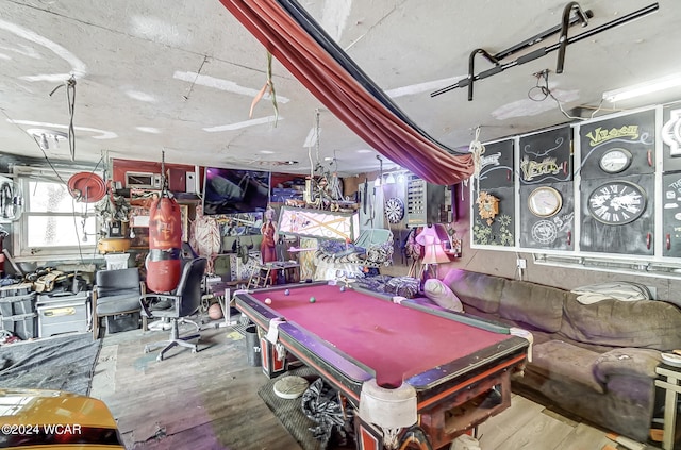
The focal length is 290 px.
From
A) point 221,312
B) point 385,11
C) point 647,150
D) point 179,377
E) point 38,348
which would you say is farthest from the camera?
point 221,312

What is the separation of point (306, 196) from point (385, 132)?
159 cm

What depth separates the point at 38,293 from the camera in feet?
13.8

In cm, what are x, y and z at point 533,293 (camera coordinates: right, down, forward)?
(226, 80, 342)

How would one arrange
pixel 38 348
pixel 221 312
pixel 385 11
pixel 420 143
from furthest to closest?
1. pixel 221 312
2. pixel 38 348
3. pixel 420 143
4. pixel 385 11

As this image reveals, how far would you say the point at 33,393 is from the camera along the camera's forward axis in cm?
144

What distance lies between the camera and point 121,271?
4.58 m

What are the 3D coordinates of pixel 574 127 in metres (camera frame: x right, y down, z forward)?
(2.47, -1.03, 3.09)

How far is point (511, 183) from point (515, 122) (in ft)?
2.87

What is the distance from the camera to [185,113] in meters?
2.70

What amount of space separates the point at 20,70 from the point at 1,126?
1.85 m

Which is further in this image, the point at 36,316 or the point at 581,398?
the point at 36,316

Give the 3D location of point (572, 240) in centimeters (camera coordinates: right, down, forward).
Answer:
(254, 17, 319)

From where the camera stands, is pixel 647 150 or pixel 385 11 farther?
pixel 647 150

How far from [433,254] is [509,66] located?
118 inches

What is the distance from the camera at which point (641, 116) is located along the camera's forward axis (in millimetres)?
2674

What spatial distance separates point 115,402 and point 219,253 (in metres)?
3.33

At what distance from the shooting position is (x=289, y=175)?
6.62m

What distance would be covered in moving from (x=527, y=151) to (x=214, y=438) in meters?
4.27

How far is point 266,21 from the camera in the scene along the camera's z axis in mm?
899

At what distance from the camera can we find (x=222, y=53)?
1.70 metres

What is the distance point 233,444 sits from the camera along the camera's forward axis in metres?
2.22

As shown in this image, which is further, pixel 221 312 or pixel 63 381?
pixel 221 312
